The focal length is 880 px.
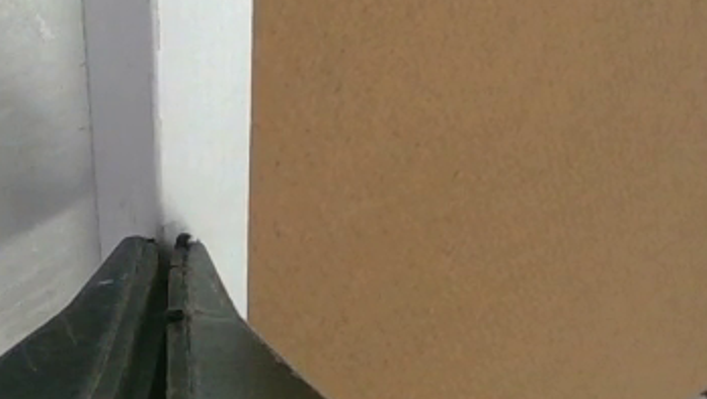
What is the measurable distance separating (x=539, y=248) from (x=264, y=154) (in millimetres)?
101

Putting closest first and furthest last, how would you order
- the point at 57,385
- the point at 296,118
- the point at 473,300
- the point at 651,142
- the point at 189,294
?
the point at 57,385 < the point at 189,294 < the point at 296,118 < the point at 473,300 < the point at 651,142

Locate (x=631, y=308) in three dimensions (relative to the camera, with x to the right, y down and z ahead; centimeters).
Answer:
(8.2, 3.3, 28.5)

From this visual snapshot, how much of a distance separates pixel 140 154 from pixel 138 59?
17mm

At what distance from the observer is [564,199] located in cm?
23.4

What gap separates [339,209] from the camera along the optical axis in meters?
0.179

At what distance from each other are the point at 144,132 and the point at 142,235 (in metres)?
0.017

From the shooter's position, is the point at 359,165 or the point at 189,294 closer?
the point at 189,294

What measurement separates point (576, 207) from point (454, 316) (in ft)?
0.147

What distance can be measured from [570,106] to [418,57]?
0.056m

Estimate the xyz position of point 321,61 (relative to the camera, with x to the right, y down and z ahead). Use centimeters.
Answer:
(-0.6, -2.5, 16.0)

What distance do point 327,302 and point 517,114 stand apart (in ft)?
0.201

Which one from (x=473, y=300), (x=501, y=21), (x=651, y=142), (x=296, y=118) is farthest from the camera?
(x=651, y=142)

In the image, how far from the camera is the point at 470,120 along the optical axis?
19.6 cm

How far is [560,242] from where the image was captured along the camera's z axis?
242 mm

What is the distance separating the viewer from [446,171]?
19.8 cm

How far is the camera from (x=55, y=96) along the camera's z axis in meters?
0.146

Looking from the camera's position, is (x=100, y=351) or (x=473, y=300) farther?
(x=473, y=300)

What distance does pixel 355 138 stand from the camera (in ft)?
0.572

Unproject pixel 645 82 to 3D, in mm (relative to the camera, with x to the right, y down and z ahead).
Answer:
(72, -30, 235)

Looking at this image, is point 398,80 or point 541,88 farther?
point 541,88

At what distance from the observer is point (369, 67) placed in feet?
0.554

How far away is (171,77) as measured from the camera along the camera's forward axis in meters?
0.130
